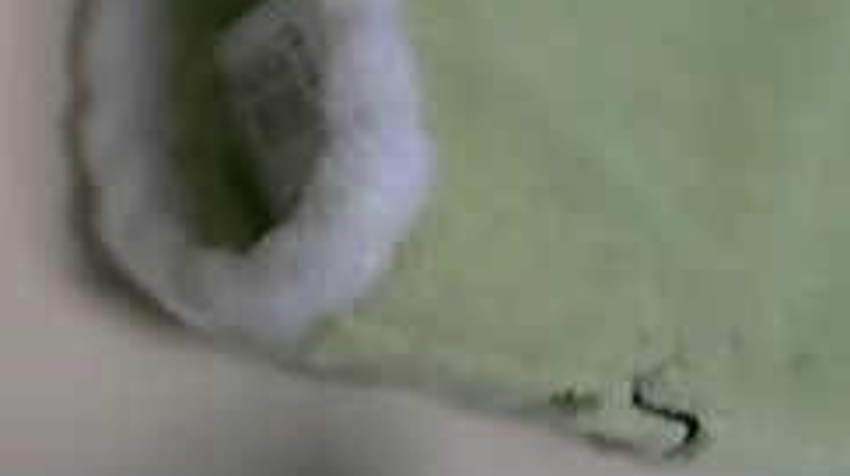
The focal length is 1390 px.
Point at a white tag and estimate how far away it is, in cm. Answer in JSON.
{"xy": [267, 57], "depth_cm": 13.1}
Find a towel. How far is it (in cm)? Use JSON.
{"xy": [515, 50], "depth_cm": 16.6}
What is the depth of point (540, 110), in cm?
16.7
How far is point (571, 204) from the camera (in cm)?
16.9
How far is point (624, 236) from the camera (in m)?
0.177
